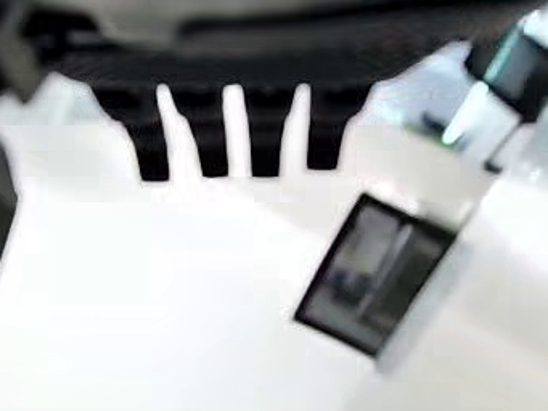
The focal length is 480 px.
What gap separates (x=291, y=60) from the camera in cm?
7.4

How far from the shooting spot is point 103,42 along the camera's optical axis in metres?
0.069

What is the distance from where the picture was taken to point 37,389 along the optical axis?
902 millimetres

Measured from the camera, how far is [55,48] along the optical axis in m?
0.067

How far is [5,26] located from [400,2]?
1.85 inches

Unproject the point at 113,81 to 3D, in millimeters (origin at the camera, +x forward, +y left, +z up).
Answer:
(76, 26, 20)

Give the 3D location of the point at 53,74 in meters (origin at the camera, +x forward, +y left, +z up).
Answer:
(0.073, 0.034, 0.020)

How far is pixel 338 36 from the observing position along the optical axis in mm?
60

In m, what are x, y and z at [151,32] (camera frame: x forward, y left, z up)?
(0.059, 0.015, 0.021)

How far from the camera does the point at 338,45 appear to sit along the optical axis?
6.3 centimetres

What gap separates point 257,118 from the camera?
131mm

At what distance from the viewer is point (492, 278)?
416 millimetres

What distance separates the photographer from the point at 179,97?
0.119 m
